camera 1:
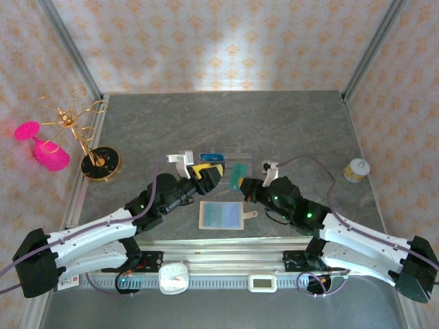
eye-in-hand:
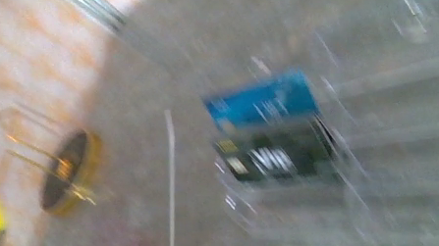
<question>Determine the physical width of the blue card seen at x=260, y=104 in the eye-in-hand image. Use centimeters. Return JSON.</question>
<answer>{"answer_cm": 2.8}</answer>
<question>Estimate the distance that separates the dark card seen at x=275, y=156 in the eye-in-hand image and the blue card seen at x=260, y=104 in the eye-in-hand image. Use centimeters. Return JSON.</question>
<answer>{"answer_cm": 3.8}</answer>
